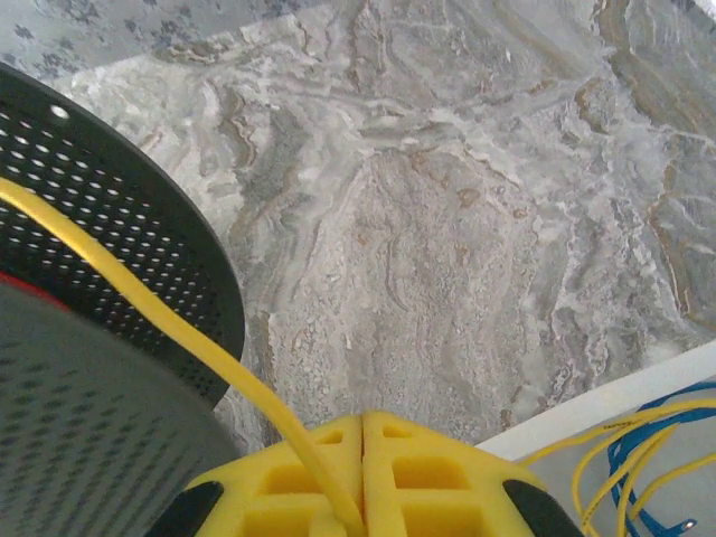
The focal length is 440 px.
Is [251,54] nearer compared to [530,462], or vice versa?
[530,462]

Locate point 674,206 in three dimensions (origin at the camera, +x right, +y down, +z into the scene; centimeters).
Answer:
(19.5, -3.9, 26.9)

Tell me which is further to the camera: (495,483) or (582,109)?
(582,109)

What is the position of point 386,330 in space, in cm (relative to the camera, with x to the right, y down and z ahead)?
(1.6, 3.5, 25.2)

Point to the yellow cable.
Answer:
(169,319)

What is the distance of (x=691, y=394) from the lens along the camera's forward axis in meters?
0.18

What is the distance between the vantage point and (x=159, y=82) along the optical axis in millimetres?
364

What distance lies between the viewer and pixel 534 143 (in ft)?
0.98

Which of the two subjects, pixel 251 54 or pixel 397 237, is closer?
pixel 397 237

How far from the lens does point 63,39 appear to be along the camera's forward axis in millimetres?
409

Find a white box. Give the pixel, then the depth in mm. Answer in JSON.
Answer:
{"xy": [627, 392], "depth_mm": 153}

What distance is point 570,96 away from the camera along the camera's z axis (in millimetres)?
315

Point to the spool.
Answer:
(113, 224)

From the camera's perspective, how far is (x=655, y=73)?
317 mm

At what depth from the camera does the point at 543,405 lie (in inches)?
8.91

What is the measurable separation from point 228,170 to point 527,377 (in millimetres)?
240

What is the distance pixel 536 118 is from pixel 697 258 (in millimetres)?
137

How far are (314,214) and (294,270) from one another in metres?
0.04

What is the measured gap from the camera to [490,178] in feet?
0.95

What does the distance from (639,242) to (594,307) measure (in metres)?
0.05
